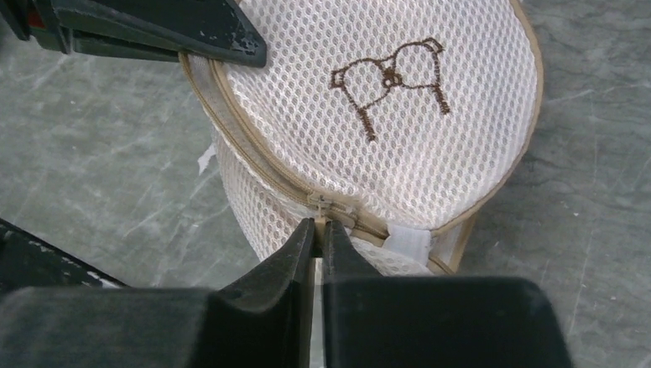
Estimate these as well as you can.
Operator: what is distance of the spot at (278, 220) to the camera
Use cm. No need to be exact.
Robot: Around 17 cm.
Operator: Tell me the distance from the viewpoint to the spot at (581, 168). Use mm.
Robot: Around 244 mm.
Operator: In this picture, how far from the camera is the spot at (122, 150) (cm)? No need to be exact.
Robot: Around 32 cm.
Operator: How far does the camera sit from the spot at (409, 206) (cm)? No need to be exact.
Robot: Around 17 cm.
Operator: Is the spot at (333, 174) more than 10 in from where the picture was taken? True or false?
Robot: False.
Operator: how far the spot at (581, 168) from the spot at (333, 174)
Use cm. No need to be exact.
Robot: Around 19 cm.
